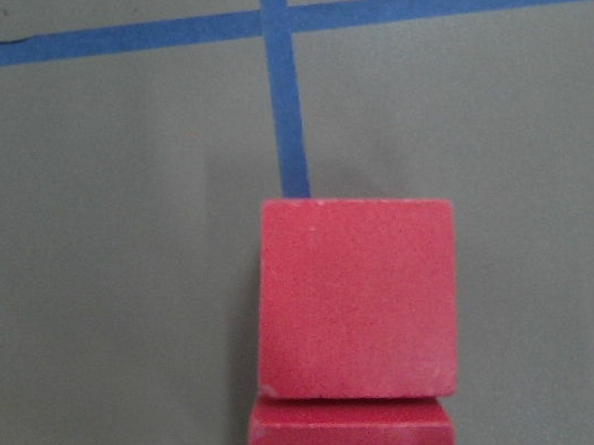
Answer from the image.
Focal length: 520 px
[request] distance camera the spot at pixel [522, 251]
[reply] 18.5 centimetres
[request] How far away from the viewer does the spot at pixel [256, 202] sit?
[reply] 18.7 centimetres
[request] Distance of the spot at pixel [522, 251] relative to the spot at pixel [421, 36]?
[reply] 8.7 centimetres
[request] Camera distance of the spot at pixel [312, 50]?
[reply] 19.0 centimetres
[request] Please compute the straight-line distance between the spot at pixel [256, 202] and the spot at pixel [502, 319].
[reply] 9.7 centimetres
